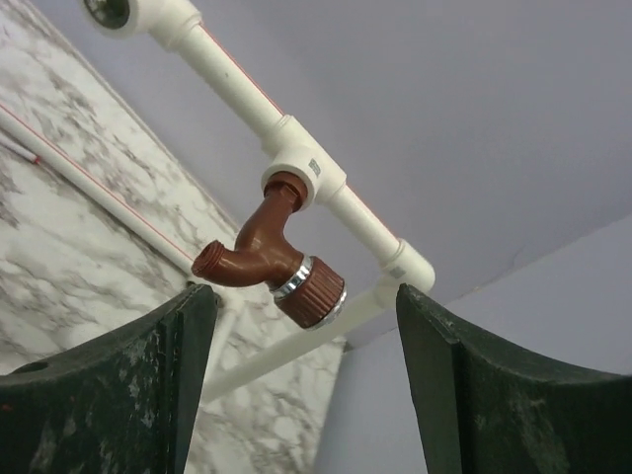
Are my finger tips less than 0.95 inches off from the reddish-brown faucet at (308, 290)? (yes/no)
No
